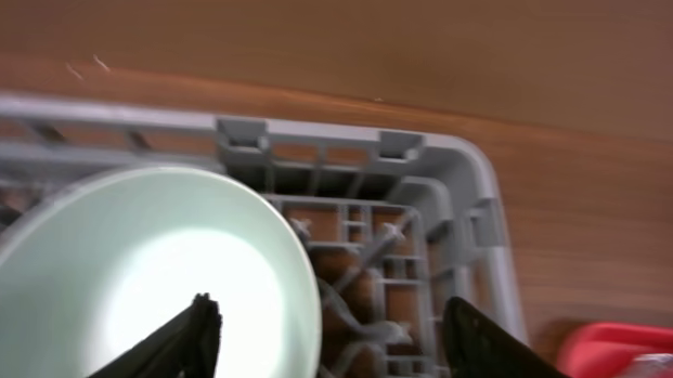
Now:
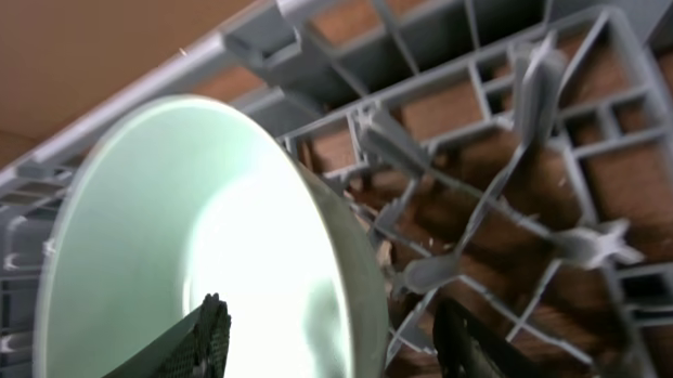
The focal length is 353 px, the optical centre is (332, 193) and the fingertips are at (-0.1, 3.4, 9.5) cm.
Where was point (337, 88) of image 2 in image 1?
[251, 178]
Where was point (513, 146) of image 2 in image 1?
[348, 264]
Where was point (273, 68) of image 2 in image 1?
[233, 153]
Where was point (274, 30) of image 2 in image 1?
[247, 133]
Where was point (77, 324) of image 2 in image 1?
out of view
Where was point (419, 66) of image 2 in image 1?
[316, 193]
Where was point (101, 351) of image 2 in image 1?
out of view
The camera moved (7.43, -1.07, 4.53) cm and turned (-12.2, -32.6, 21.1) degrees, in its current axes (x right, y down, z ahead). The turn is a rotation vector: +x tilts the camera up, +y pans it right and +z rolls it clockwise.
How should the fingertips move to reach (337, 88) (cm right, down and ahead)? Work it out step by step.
In image 1: (251, 178)
Lens distortion: small
With the camera's turn undone = (251, 178) rotated by (12.2, 32.6, -21.1) degrees = (440, 92)
Shift in x = 440 - 337 = 103 px
Pixels from centre = 440 - 332 = 108 px
Depth = (focal length × move right - pixels from centre × move ahead) / shift = (353 × 7.43 - 108 × 4.53) / 103 = (2622.79 - 489.24) / 103 = 2133.55 / 103 = 20.7 cm
Right of the camera = (x - centre x) × depth / focal length = (337 - 332) × 20.7 / 353 = 0.3 cm
Down from the camera = (y - centre y) × depth / focal length = (88 - 193) × 20.7 / 353 = -6.2 cm
Offset = (right, down, depth) - fingertips = (0.3, -6.2, 20.7) - (-0.1, 3.4, 9.5) = (0.4, -9.6, 11.2) cm
Between the fingers? no
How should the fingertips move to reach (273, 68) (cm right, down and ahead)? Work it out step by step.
In image 1: (233, 153)
Lens distortion: small
With the camera's turn undone = (233, 153) rotated by (12.2, 32.6, -21.1) degrees = (413, 76)
Shift in x = 413 - 273 = 140 px
Pixels from centre = 413 - 332 = 81 px
Depth = (focal length × move right - pixels from centre × move ahead) / shift = (353 × 7.43 - 81 × 4.53) / 140 = (2622.79 - 366.93) / 140 = 2255.86 / 140 = 16.1 cm
Right of the camera = (x - centre x) × depth / focal length = (273 - 332) × 16.1 / 353 = -2.7 cm
Down from the camera = (y - centre y) × depth / focal length = (68 - 193) × 16.1 / 353 = -5.7 cm
Offset = (right, down, depth) - fingertips = (-2.7, -5.7, 16.1) - (-0.1, 3.4, 9.5) = (-2.6, -9.1, 6.6) cm
Between the fingers? no
